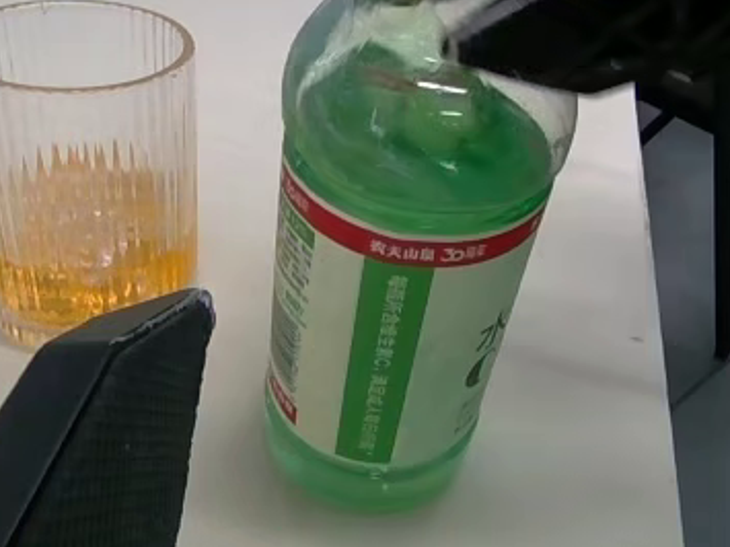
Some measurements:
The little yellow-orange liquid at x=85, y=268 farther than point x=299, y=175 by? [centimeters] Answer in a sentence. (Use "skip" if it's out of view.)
Along the optical axis, the little yellow-orange liquid at x=85, y=268 lies beyond point x=299, y=175 by 7.3 centimeters.
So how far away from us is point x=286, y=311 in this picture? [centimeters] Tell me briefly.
Point x=286, y=311 appears at a camera distance of 19.6 centimeters.
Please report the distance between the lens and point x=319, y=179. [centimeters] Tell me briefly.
In camera coordinates, point x=319, y=179 has a depth of 16.5 centimeters.
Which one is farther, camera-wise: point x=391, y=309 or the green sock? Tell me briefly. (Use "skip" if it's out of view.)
skip
